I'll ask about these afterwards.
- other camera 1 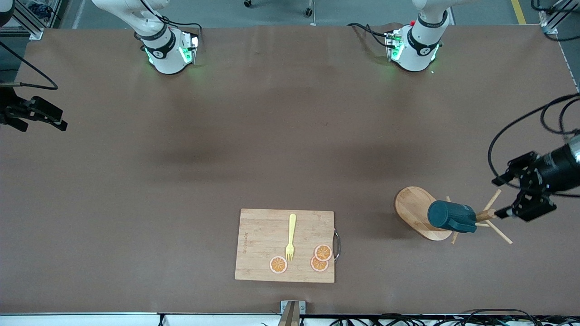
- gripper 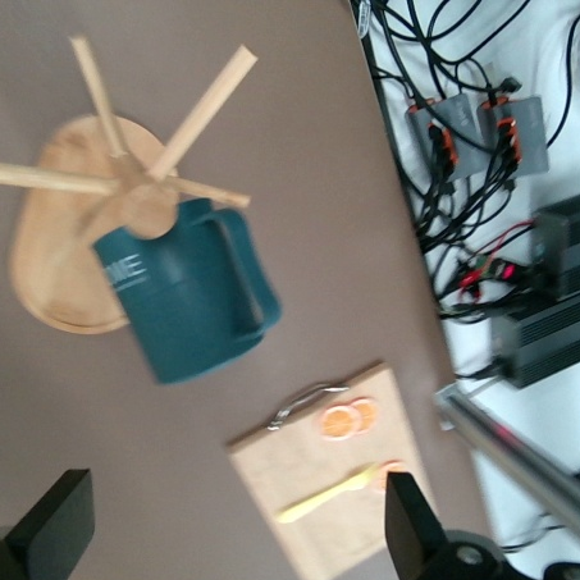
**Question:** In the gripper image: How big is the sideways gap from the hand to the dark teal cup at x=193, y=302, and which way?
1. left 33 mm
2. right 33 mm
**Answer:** 1. left 33 mm

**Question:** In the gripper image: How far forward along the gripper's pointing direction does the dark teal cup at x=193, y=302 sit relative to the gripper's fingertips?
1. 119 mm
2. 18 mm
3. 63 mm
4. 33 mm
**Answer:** 1. 119 mm

